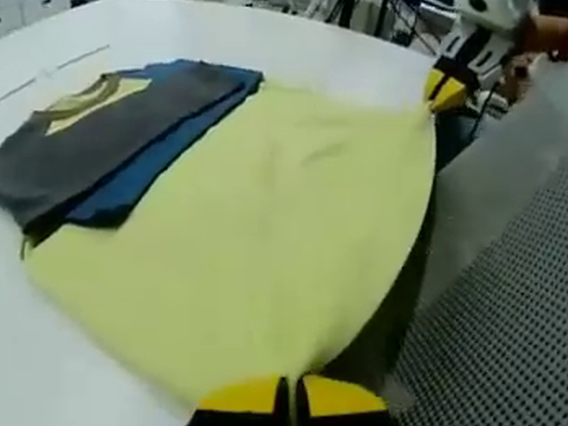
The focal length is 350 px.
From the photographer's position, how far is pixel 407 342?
0.562 ft

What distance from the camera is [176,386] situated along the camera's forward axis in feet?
0.504

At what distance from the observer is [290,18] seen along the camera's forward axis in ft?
2.437

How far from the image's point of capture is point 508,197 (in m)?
0.180

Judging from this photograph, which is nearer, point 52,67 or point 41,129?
point 41,129

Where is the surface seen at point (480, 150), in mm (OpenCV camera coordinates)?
(151, -50, 231)

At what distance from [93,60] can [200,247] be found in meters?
0.489

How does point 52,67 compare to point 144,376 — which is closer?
point 144,376

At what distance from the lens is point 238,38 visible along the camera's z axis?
22.67 inches

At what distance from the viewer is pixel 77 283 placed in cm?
18.8

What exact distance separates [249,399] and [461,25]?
427mm

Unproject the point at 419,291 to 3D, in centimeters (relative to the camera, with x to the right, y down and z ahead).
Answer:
(8.2, 4.7, 19.2)

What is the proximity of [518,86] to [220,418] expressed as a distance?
1.147 metres

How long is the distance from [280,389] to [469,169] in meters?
0.210

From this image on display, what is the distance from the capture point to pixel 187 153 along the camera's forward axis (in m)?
0.284

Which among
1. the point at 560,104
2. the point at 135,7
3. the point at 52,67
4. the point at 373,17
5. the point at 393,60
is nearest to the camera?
the point at 560,104

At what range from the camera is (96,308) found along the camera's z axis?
17.9 cm

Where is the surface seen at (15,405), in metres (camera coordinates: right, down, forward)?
(-0.154, 0.106, 0.126)

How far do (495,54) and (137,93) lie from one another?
41.6cm

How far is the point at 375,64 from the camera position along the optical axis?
1.820 feet

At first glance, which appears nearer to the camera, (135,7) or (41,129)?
(41,129)

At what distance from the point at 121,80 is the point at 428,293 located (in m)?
0.427

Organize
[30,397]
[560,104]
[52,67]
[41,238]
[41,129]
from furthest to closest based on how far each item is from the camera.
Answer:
[52,67] > [41,129] > [41,238] > [560,104] > [30,397]
